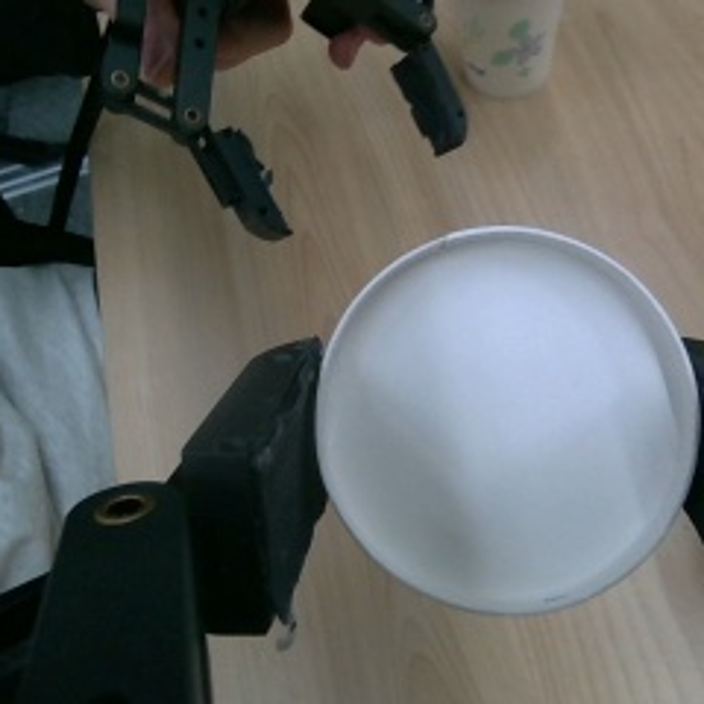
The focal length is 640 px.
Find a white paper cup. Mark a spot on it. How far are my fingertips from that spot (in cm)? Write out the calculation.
Where the fingertips would meet: at (494, 400), depth ≈ 11.2 cm
White paper cup: at (508, 418), depth ≈ 8.9 cm
Ahead = object depth − fingertip depth = 8.9 − 11.2 = -2.3 cm
Right of the fingertips ≈ 0.0 cm
Down from the fingertips ≈ 0.1 cm
Straight-line distance = √(ahead² + right² + down²) = √((-2.3)² + 0.0² + 0.1²) = 2.3 cm
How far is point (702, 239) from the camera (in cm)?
34.2
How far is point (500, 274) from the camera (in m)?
0.091
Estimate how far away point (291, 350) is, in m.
0.094
